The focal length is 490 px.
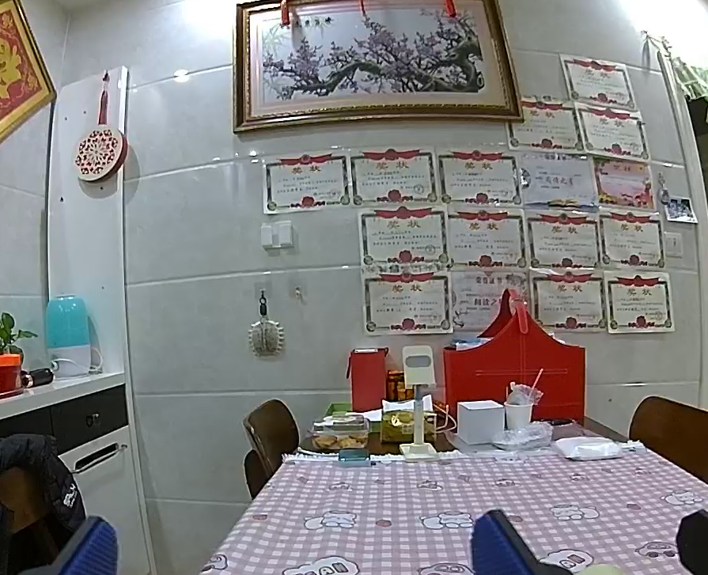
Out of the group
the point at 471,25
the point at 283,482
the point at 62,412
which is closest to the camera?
the point at 283,482

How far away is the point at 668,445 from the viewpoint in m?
0.985

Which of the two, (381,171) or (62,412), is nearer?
(62,412)

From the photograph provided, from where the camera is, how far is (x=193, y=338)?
1570 mm

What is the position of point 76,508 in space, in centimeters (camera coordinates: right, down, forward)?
(-62.7, 48.2, 88.9)

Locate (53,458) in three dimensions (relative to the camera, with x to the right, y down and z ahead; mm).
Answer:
(-674, 361, 895)

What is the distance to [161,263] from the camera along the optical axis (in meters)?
1.596

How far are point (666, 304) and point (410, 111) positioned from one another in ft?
3.571

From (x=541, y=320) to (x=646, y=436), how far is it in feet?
1.704

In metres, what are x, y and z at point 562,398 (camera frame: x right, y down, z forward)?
(0.601, 0.288, 1.281)

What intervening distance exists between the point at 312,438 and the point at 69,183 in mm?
1345

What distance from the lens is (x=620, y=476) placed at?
0.776 metres

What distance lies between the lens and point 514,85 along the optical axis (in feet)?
5.030

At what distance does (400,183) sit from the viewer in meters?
1.558

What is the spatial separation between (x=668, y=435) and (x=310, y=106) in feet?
4.745

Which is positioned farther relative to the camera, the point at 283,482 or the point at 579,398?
the point at 579,398

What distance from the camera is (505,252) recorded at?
1521 millimetres

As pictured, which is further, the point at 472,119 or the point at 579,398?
the point at 472,119

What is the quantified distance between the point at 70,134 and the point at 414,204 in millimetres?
1314

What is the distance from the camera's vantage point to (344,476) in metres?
0.873

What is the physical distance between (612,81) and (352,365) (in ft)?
4.720

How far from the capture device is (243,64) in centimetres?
160.7

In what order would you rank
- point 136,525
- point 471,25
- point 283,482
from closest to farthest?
point 283,482
point 136,525
point 471,25
